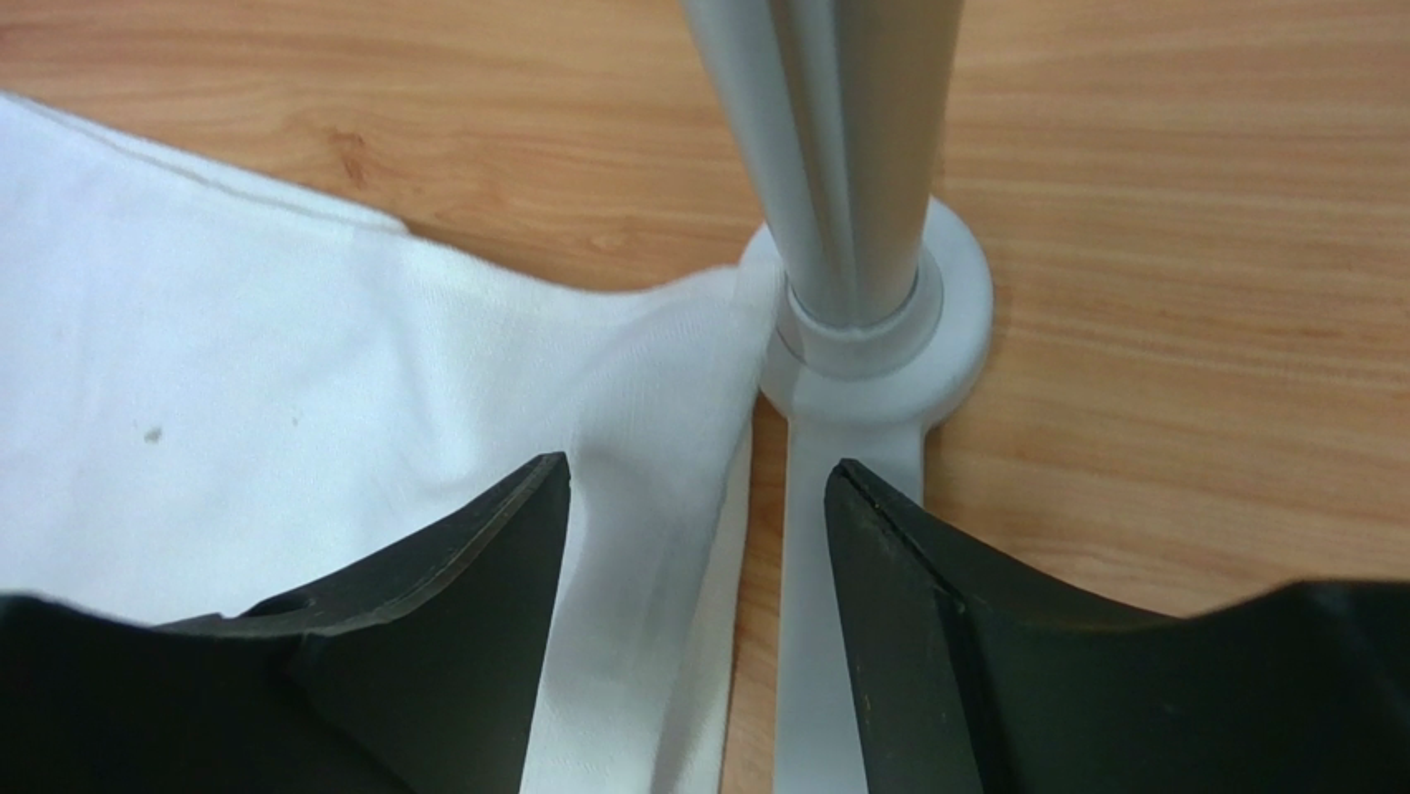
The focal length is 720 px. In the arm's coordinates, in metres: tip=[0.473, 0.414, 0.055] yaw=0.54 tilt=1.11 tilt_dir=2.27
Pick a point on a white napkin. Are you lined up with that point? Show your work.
White napkin: at (287, 376)
Spot straight below the gripper: (692, 475)
Error right in the picture ≈ -0.144 m
Error up in the picture ≈ 0.037 m
Picture right, in the arm's axes = (cos(yaw), sin(yaw)) = (cos(0.54), sin(0.54)) = (0.858, 0.514)
Picture up, in the arm's axes = (-sin(yaw), cos(yaw)) = (-0.514, 0.858)
Move = error right × picture right + error up × picture up = -0.144 × (0.858, 0.514) + 0.037 × (-0.514, 0.858) = (-0.143, -0.042) m
New position = tip + move = (0.473, 0.414) + (-0.143, -0.042) = (0.330, 0.372) m
Length of the move = √((-0.143)² + (-0.042)²) = 0.149 m
Lined up (within 0.02 m)? 0.149 ≥ 0.02, so no
